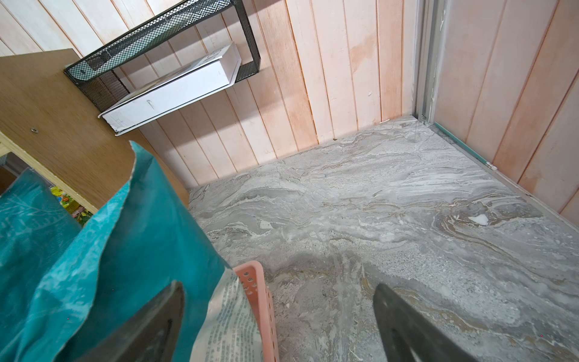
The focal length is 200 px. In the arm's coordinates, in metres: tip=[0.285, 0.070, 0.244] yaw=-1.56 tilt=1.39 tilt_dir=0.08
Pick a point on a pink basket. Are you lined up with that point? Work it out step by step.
Pink basket: pixel (250, 270)
Going straight down, the gripper lands: below the image
Gap right in the image ~ -0.107 m
Gap up in the image ~ 0.117 m
Image right, in the arm's axes = (cos(yaw), sin(yaw)) = (cos(-1.56), sin(-1.56)) = (0.011, -1.000)
Image up, in the arm's axes = (-sin(yaw), cos(yaw)) = (1.000, 0.011)
Move = gap right * image right + gap up * image up = -0.107 * (0.011, -1.000) + 0.117 * (1.000, 0.011) = (0.116, 0.108) m
Goal = tip + move = (0.285, 0.070) + (0.116, 0.108) = (0.401, 0.178) m
Length of the move = sqrt(0.116**2 + 0.108**2) = 0.158 m
Lined up (within 0.02 m)? 0.158 >= 0.02, so no
